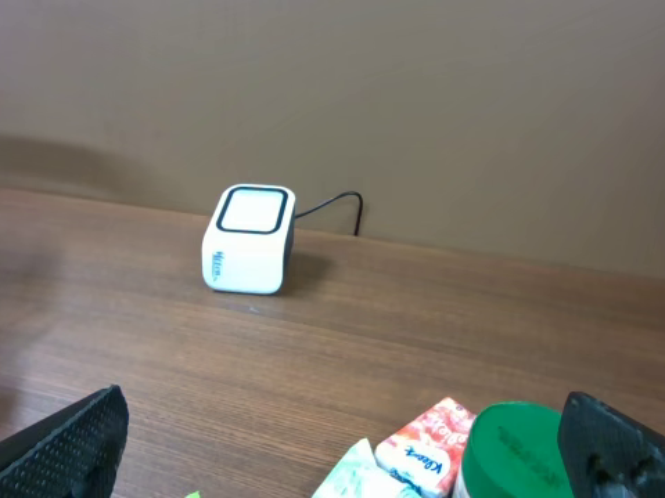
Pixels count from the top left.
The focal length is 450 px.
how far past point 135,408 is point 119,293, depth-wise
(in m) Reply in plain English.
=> Close to 0.146 metres.
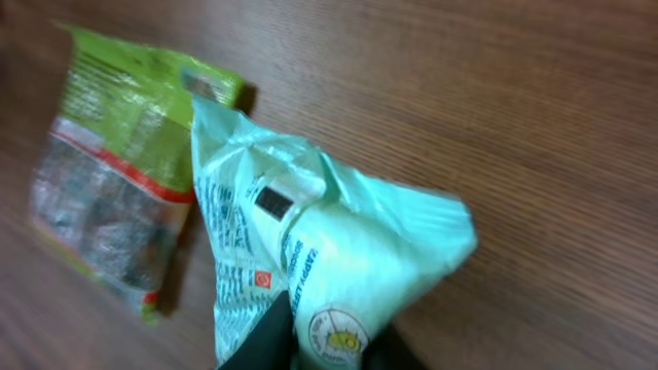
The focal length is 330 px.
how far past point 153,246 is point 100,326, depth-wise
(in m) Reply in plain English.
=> Close to 0.046 metres.
